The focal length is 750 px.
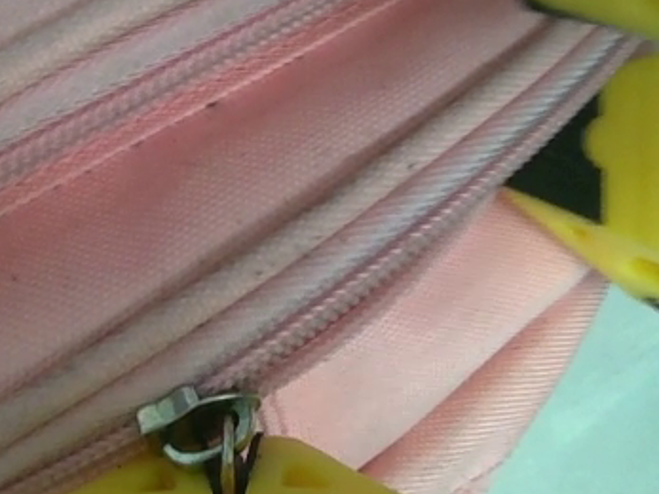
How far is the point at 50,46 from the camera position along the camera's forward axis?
83 millimetres

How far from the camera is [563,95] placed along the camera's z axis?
0.11 meters

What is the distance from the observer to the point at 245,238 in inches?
3.60

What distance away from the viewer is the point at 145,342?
0.09 metres

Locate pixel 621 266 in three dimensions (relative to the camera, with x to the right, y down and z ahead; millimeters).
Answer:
(43, 3, 119)

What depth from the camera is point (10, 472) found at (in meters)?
0.08

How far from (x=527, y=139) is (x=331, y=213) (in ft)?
0.10

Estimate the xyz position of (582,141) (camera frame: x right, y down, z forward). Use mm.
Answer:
(36, -15, 113)

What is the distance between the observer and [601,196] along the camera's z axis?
11.2 centimetres

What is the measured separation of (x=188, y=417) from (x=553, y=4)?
0.06m

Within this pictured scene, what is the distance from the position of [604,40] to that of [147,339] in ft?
0.25

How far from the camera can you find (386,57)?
0.10 m

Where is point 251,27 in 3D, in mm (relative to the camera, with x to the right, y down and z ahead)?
(-10, -28, 92)

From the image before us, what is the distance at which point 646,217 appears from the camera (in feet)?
0.36

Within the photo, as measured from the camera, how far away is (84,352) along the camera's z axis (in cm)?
8.5
